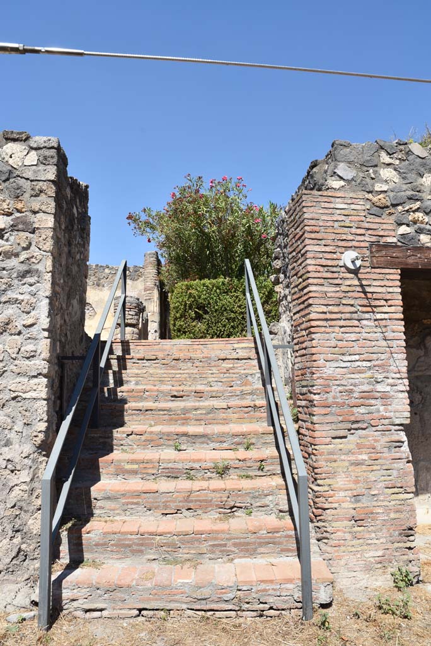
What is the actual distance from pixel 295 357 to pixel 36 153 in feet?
10.1

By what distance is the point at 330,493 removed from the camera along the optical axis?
144 inches

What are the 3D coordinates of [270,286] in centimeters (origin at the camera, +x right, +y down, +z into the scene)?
(133, -89, 1008)

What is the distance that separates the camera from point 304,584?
2949mm

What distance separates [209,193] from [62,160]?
8.03 meters

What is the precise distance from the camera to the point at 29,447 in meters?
3.32

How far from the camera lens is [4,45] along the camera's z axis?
2748 millimetres

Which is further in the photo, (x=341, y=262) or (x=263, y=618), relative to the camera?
(x=341, y=262)

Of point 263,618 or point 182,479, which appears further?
point 182,479

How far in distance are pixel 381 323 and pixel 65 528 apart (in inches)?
130

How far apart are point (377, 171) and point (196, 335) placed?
17.5 feet

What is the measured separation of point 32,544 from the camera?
3.22m

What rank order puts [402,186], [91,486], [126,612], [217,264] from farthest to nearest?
1. [217,264]
2. [402,186]
3. [91,486]
4. [126,612]

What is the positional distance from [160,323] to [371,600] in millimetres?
12744

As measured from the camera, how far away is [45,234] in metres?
3.57

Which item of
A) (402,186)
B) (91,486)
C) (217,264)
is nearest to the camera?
(91,486)

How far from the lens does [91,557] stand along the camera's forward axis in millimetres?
3252

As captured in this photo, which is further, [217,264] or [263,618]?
[217,264]

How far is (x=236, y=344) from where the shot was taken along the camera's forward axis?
571 centimetres

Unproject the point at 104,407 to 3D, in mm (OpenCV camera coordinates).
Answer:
(-1202, 909, 4520)

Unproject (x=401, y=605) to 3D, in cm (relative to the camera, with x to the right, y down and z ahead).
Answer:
(142, 215, 319)

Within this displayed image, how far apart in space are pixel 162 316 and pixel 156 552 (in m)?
12.7

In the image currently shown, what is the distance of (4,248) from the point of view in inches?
140
